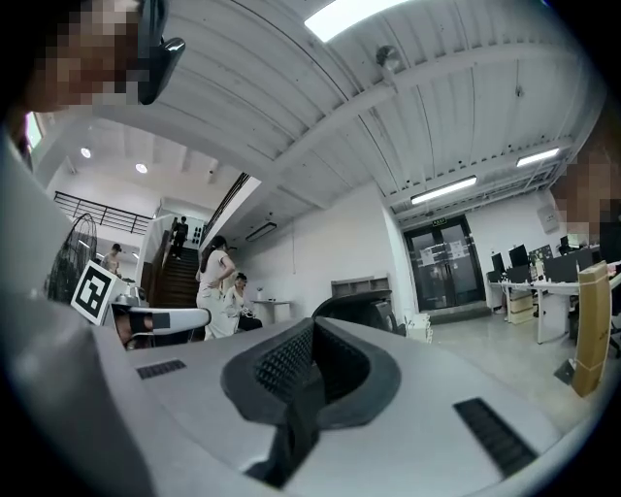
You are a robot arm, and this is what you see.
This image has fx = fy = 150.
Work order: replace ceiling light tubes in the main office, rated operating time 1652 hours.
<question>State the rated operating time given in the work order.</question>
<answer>The rated operating time is 1652 hours.</answer>
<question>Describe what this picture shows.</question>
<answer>A fisheye view from a gripper shows a white-walled office with a beamed ceiling, a few people near a staircase on the left, and glass doors and desks with monitors on the right.</answer>
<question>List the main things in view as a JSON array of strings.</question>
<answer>["people", "staircase", "fan", "black-and-white square marker", "ceiling lights", "glass double doors", "desks", "computer monitors", "cardboard box", "black railing"]</answer>
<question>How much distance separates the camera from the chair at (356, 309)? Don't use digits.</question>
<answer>thirty-eight centimetres</answer>
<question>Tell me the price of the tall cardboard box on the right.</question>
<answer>The photo doesn't show what the cardboard box cost, so I can't tell.</answer>
